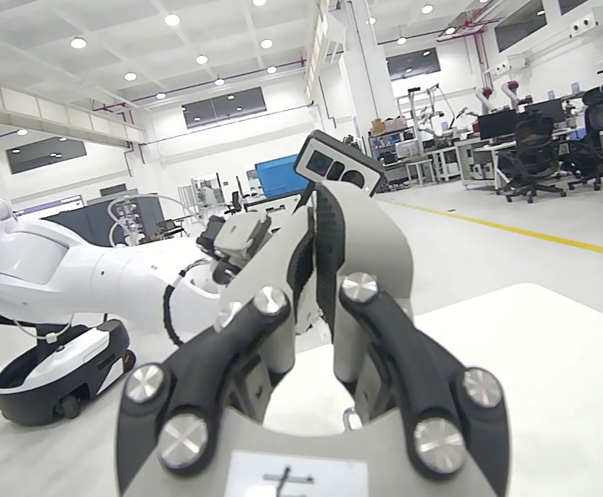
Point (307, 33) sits 6.07 m from the camera.
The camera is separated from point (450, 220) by 4.02 m.
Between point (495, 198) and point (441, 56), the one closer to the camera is point (495, 198).
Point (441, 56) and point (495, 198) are 3.97 m apart.
